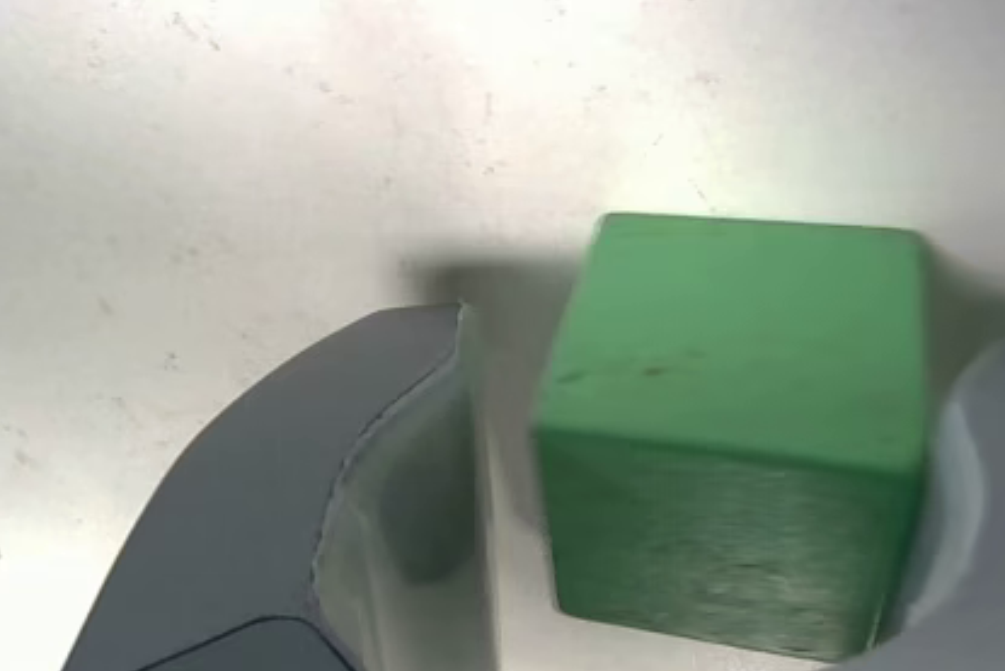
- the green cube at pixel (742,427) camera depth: 9.5 cm
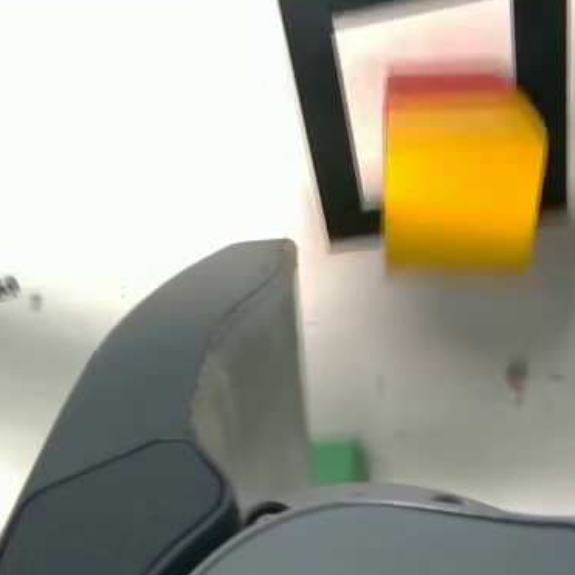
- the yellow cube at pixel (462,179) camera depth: 16.7 cm
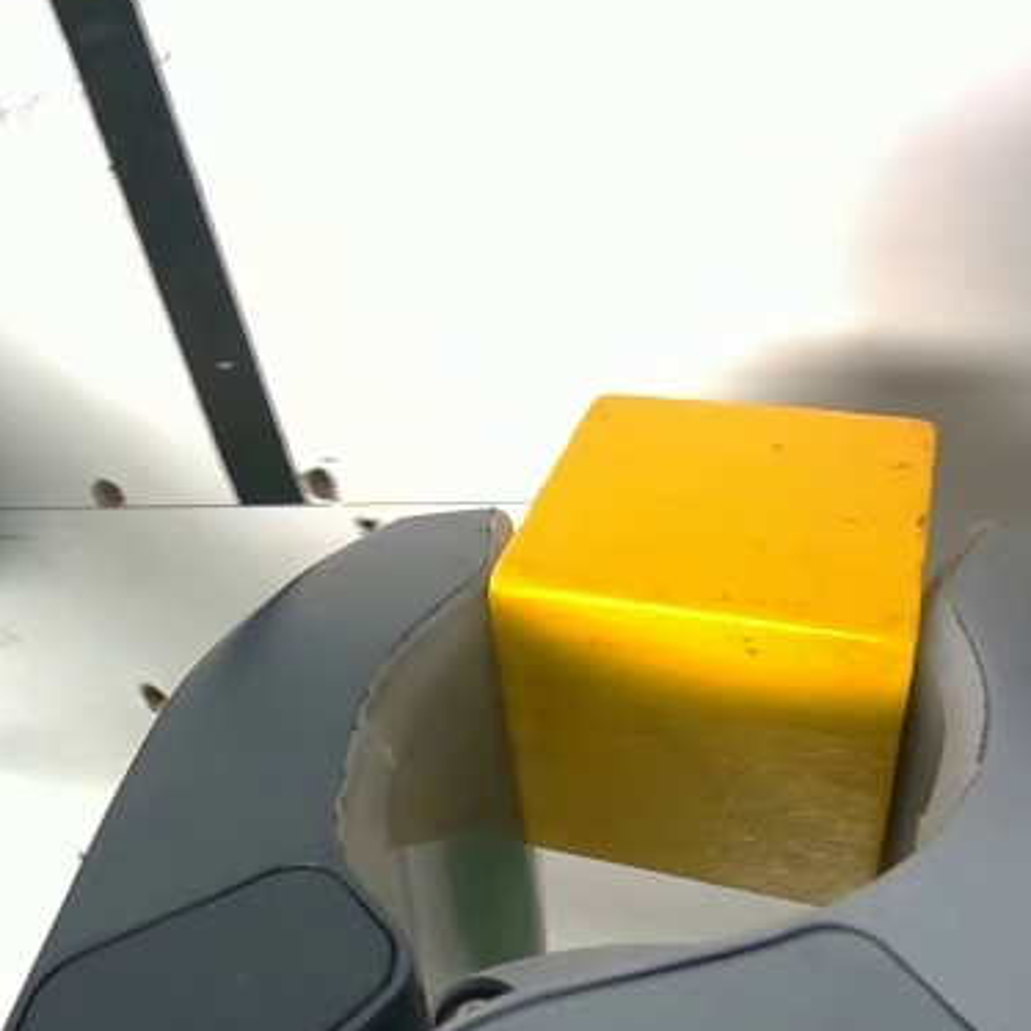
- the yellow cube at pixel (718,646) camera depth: 9.7 cm
